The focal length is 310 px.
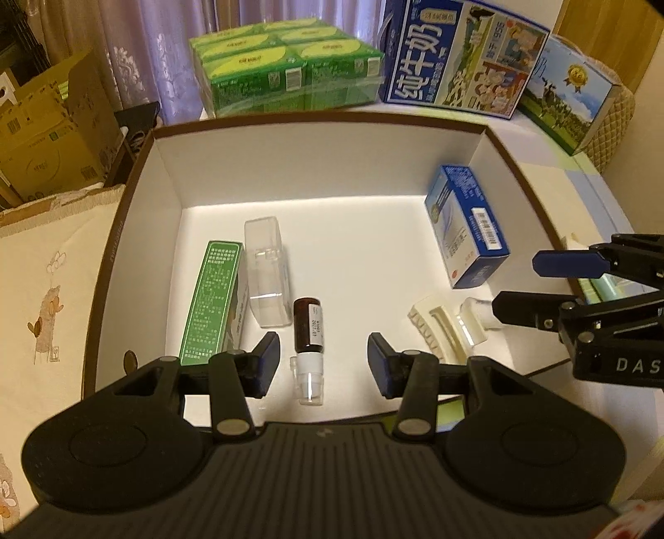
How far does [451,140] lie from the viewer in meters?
0.290

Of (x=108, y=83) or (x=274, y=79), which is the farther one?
(x=108, y=83)

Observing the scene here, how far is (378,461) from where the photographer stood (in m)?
0.050

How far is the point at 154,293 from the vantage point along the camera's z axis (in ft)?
0.802

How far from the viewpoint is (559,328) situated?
0.368 feet

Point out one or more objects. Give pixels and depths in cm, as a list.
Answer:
- box (315, 120): 26.2 cm

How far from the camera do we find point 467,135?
285 millimetres

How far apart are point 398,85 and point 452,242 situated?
31.2cm

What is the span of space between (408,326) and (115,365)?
24.9 cm

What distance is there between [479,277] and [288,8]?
1.410m

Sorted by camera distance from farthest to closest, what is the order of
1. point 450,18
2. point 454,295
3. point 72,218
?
point 72,218 > point 450,18 > point 454,295

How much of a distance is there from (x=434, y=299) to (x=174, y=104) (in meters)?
1.601

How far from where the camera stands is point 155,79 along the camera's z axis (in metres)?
1.159

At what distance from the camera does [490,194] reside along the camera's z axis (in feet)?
0.950

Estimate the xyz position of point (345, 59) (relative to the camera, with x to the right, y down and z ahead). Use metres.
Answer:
(0.030, -0.294, 0.377)

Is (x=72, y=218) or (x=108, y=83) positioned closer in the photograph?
(x=72, y=218)

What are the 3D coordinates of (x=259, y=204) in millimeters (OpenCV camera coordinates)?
(-75, -66, 344)

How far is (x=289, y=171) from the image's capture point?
31.1 cm
